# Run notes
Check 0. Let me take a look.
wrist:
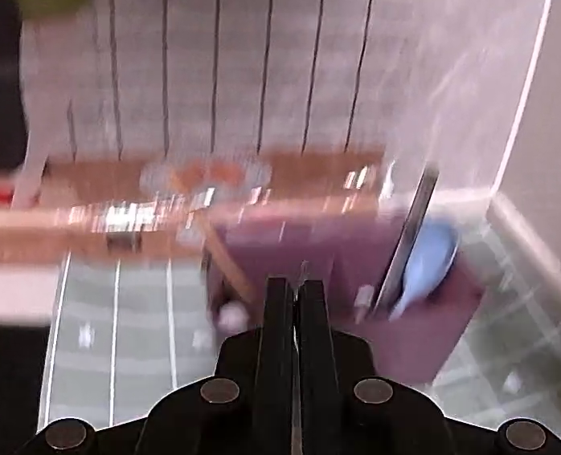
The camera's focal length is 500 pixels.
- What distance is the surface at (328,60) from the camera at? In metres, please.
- 0.384 metres
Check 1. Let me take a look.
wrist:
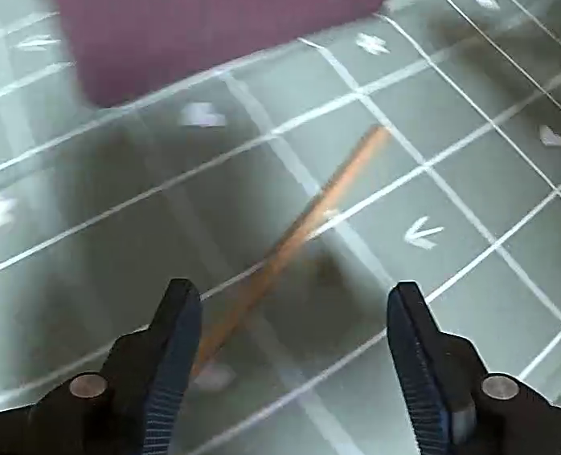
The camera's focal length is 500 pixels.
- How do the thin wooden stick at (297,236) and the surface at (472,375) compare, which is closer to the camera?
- the surface at (472,375)
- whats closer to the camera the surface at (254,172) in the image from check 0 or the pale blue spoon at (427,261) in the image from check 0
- the pale blue spoon at (427,261) in the image from check 0
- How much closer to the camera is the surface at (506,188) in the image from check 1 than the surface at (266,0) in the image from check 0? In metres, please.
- 0.138 metres
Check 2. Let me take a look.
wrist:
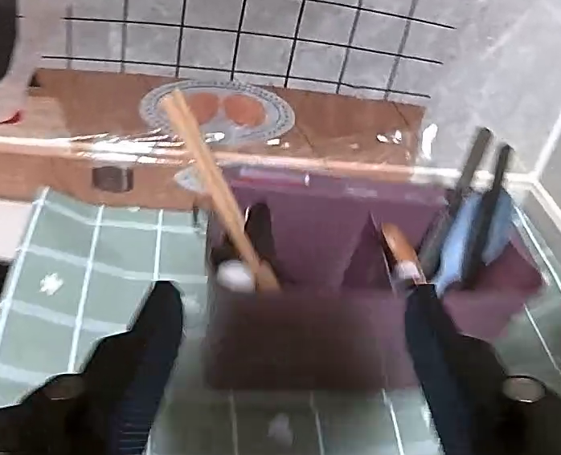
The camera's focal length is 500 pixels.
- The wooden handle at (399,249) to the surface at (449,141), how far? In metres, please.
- 0.191 metres
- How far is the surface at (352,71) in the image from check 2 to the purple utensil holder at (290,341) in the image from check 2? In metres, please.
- 0.206 metres
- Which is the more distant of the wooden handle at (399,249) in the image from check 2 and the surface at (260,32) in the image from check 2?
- the surface at (260,32) in the image from check 2
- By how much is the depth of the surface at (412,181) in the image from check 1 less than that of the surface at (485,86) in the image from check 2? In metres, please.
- 0.167 metres
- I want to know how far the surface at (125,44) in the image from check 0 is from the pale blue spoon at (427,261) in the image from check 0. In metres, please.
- 0.283 metres
